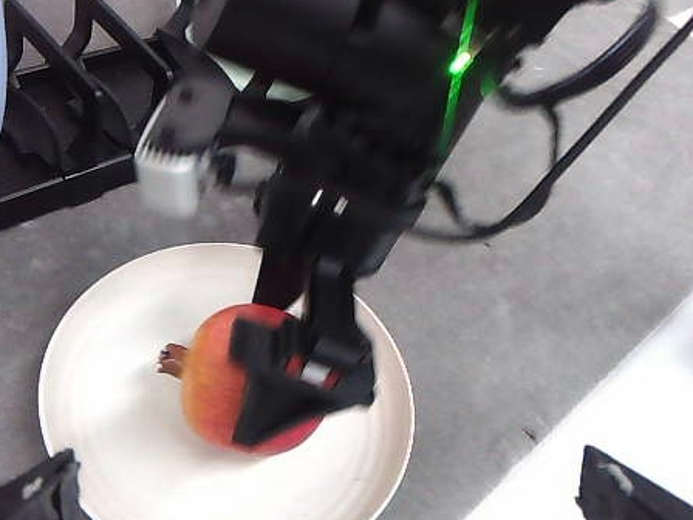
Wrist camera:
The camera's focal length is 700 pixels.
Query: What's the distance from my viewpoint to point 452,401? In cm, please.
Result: About 44.7 centimeters.
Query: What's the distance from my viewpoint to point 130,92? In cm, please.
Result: About 53.8 centimeters.
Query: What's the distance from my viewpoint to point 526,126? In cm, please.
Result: About 66.7 centimeters.
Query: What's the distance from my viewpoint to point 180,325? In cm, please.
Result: About 42.0 centimeters.
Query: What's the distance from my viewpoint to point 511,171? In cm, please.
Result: About 61.8 centimeters.
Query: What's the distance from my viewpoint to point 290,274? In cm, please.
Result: About 33.5 centimeters.
